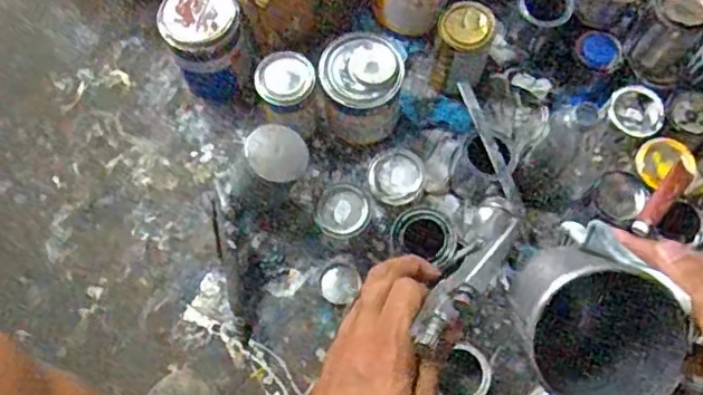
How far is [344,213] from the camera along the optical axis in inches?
31.39

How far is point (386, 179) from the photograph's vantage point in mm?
814

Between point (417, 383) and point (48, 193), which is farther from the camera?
point (48, 193)

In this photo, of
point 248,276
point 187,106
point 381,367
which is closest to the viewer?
point 381,367

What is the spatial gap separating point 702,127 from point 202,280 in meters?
0.68

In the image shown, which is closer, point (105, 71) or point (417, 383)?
point (417, 383)

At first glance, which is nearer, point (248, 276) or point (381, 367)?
point (381, 367)

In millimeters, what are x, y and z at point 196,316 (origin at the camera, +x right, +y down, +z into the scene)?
(-200, 153, 821)

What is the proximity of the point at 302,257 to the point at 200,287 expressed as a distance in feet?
0.45

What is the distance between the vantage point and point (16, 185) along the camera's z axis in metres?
0.88

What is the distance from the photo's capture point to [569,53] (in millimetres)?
871

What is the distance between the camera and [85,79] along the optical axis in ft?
3.06

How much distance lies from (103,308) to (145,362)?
0.09m

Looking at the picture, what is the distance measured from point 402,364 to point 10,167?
709mm

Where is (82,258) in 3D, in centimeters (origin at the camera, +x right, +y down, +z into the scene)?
(-35.7, 8.1, 84.6)

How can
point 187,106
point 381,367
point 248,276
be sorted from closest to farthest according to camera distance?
point 381,367 < point 248,276 < point 187,106

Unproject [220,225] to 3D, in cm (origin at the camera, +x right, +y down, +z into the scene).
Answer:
(-16.0, 3.5, 78.3)

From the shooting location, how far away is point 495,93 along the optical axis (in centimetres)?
89.9

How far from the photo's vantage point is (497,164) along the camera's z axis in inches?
31.83

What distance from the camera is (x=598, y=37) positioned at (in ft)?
2.80

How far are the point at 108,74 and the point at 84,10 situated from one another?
0.11m

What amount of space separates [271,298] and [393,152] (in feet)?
0.81

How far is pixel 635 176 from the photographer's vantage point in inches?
32.56
